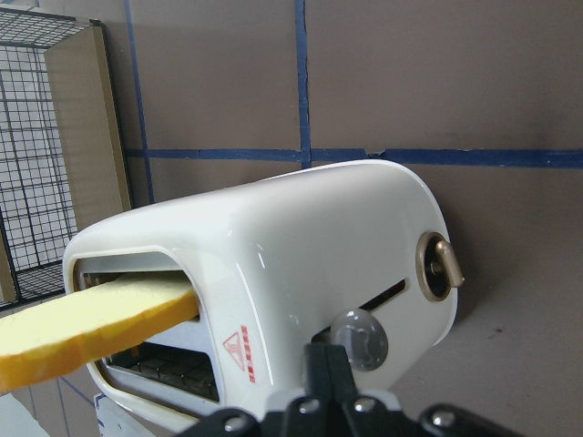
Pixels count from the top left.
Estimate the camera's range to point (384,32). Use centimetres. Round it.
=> 27
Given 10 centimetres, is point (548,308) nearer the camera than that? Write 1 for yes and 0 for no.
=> 0
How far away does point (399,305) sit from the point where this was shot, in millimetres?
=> 213
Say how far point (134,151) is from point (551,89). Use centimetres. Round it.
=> 44
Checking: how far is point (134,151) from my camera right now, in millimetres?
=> 508
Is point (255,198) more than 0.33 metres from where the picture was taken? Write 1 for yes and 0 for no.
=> 0
